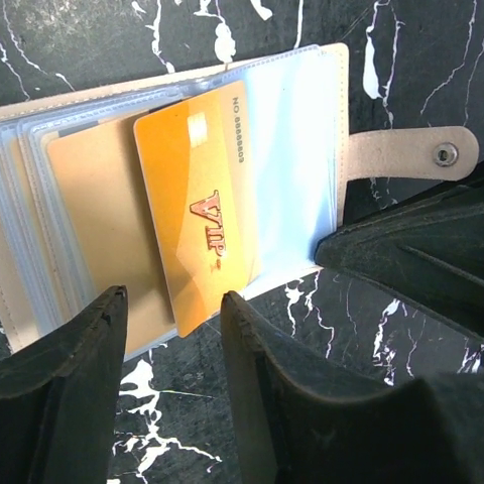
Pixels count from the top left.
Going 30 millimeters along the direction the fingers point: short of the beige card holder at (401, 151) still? Yes
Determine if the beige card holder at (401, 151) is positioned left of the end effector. No
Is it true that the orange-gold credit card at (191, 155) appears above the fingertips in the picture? Yes
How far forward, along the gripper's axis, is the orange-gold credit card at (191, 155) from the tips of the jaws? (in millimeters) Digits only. 38
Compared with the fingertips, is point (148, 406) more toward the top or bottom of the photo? Bottom
